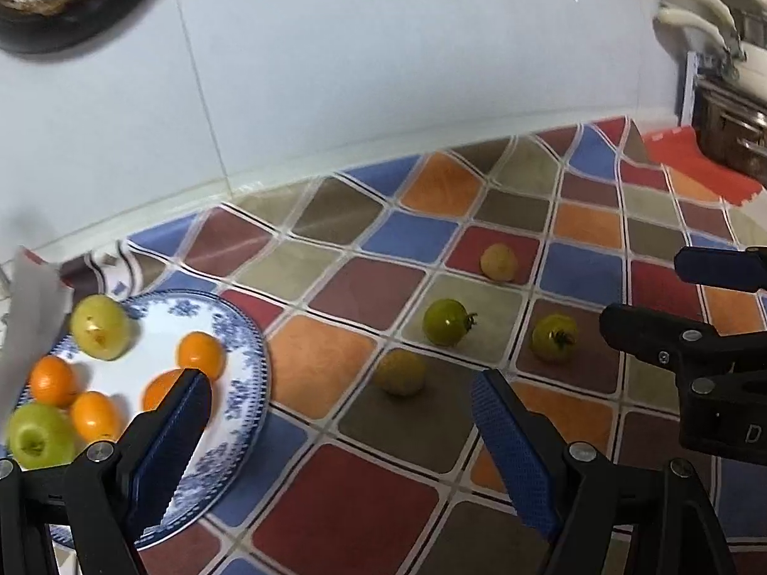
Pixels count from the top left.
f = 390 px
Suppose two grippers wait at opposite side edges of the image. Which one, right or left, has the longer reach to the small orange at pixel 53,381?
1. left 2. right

2.

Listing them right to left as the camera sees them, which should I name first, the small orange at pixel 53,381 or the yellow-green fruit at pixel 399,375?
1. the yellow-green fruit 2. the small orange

1.

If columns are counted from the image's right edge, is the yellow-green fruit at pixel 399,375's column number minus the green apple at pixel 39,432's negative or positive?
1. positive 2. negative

2.

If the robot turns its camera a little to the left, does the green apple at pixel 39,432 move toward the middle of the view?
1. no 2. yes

2.

